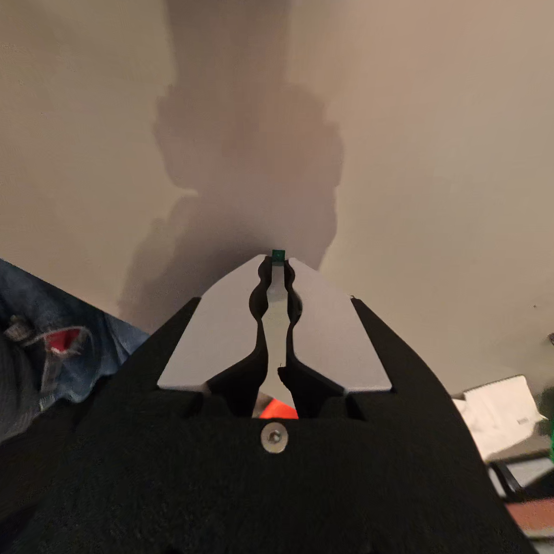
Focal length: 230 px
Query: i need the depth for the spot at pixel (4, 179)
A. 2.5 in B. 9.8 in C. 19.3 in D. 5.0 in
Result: D. 5.0 in
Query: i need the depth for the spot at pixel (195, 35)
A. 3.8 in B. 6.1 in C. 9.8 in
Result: A. 3.8 in
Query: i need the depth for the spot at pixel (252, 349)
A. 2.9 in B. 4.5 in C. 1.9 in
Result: A. 2.9 in
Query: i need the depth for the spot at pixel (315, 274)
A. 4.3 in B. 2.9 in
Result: A. 4.3 in
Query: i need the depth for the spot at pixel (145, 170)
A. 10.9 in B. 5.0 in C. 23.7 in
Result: B. 5.0 in
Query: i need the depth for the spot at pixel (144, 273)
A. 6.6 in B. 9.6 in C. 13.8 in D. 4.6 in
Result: A. 6.6 in
